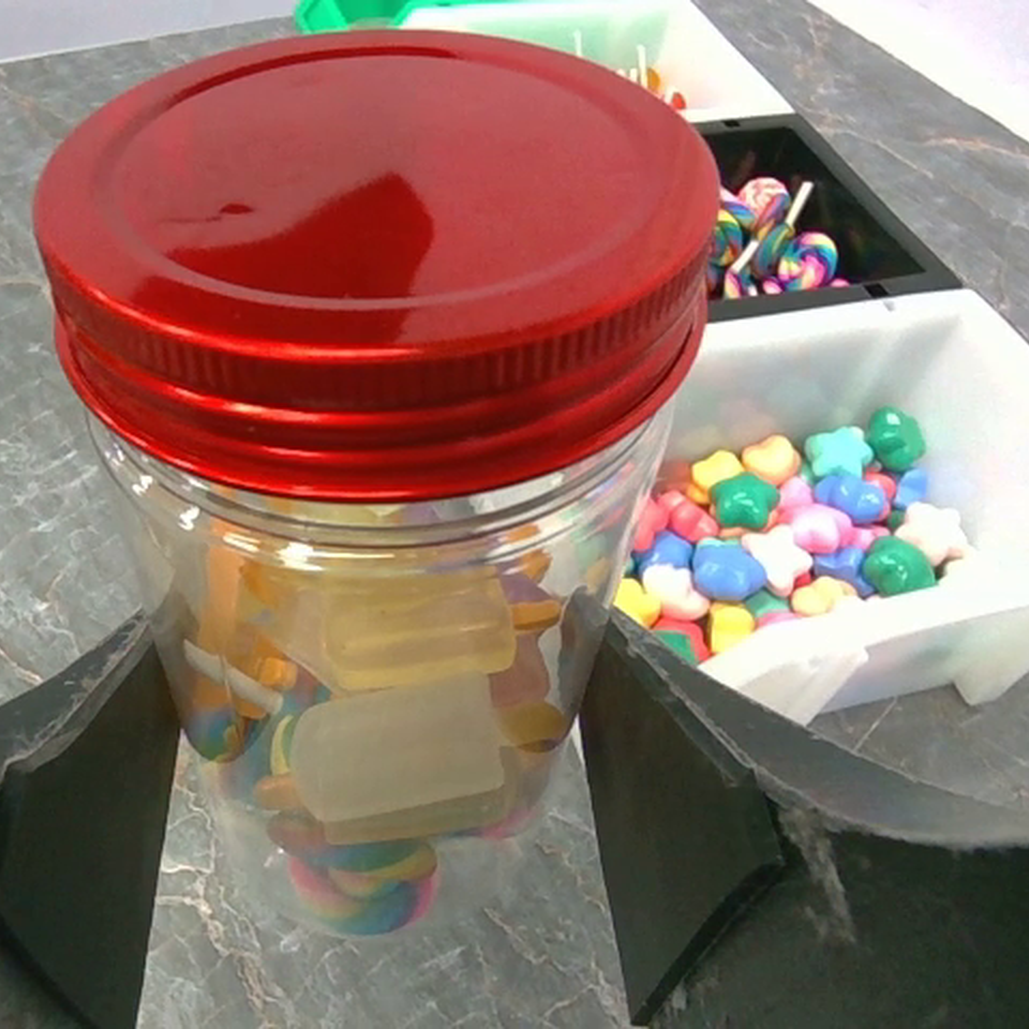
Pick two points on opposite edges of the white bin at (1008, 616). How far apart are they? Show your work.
Actual size ≈ 13.8 cm
Opposite edges: (916, 296), (976, 701)
Size in the image = √((976 − 916)² + (701 − 296)²) = 409 px
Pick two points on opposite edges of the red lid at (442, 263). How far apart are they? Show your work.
Actual size ≈ 5.2 cm
Opposite edges: (50, 278), (703, 254)
Size in the image = √((703 − 50)² + (278 − 254)²) = 653 px
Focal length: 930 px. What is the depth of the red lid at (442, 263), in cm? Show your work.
Depth = focal length × actual size ÷ size in the image = 930 × 5.2 ÷ 653 = 7.4 cm
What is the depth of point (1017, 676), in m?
0.29
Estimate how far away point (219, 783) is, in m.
0.12
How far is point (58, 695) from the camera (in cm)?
10.2
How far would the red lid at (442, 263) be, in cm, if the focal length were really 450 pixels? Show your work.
Depth = focal length × actual size ÷ size in the image = 450 × 5.2 ÷ 653 = 3.6 cm
